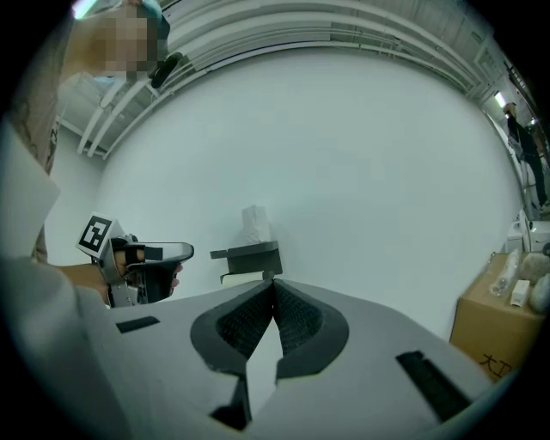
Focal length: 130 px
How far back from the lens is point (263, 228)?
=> It's 12.6 in away.
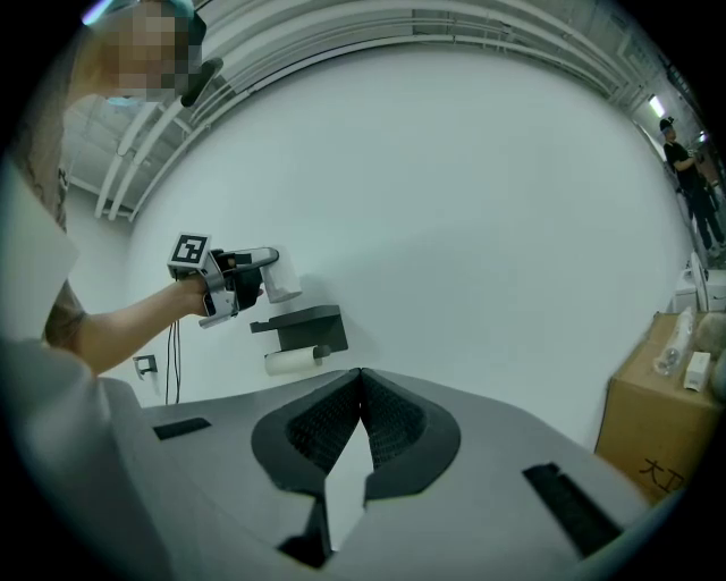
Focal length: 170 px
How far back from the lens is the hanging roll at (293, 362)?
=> It's 10.8 in away.
